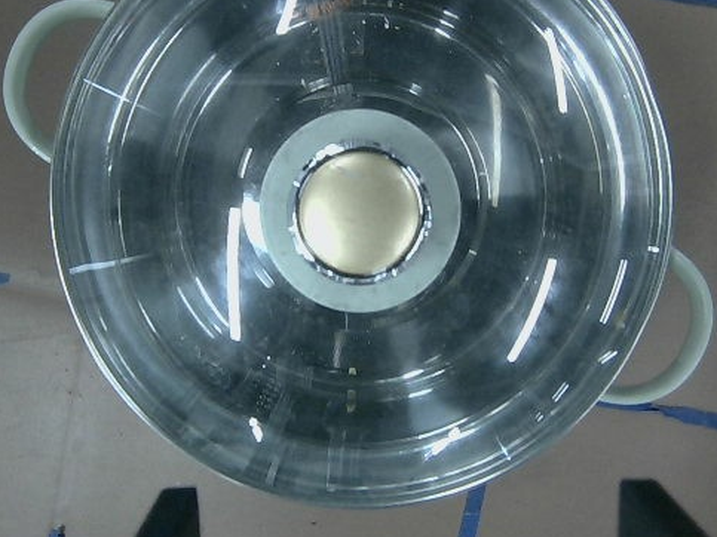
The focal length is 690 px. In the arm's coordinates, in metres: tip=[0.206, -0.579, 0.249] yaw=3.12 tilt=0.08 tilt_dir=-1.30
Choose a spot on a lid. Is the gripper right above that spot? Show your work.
Lid: at (361, 174)
Going straight down, the gripper lands at: (386, 342)
Offset right in the image ≈ -0.010 m
Offset up in the image ≈ 0.082 m
Image right, in the arm's axes = (cos(yaw), sin(yaw)) = (cos(3.12), sin(3.12)) = (-1.000, 0.022)
Image up, in the arm's axes = (-sin(yaw), cos(yaw)) = (-0.022, -1.000)
Move = offset right × image right + offset up × image up = -0.010 × (-1.000, 0.022) + 0.082 × (-0.022, -1.000) = (0.008, -0.082) m
New position = tip + move = (0.206, -0.579) + (0.008, -0.082) = (0.214, -0.661) m
Distance to move = √(0.008² + (-0.082)²) = 0.082 m
Lined up (within 0.02 m)? 0.082 ≥ 0.02, so no
